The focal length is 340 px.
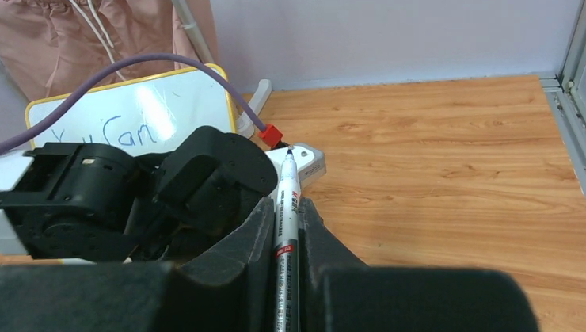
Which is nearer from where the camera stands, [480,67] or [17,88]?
[480,67]

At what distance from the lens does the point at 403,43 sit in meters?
0.72

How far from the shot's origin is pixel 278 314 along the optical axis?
90 millimetres

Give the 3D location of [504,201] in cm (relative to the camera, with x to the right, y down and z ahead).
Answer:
(30.6, 5.1, 48.1)

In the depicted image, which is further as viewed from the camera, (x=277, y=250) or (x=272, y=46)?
(x=272, y=46)

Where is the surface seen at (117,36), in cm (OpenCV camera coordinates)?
(-32.1, -23.8, 62.3)

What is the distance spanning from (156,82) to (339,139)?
346 mm

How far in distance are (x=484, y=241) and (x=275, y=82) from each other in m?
0.61

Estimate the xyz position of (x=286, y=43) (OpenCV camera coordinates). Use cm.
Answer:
(-1.5, -28.8, 79.3)

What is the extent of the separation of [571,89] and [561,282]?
448 millimetres

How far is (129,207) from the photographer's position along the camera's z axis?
0.25 m

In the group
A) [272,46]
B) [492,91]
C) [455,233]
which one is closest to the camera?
[455,233]

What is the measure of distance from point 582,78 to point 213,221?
2.460 ft

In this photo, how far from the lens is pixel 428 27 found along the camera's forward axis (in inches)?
26.92

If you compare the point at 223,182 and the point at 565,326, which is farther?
the point at 565,326

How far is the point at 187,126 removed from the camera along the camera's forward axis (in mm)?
491

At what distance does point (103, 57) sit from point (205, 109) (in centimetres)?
31.9

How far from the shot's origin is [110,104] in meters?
0.51

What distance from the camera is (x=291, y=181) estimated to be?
160 millimetres

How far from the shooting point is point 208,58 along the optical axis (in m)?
0.63

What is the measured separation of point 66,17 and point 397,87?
652mm

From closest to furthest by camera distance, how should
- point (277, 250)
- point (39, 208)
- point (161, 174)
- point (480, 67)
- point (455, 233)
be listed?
point (277, 250), point (39, 208), point (161, 174), point (455, 233), point (480, 67)

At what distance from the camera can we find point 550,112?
1.901ft
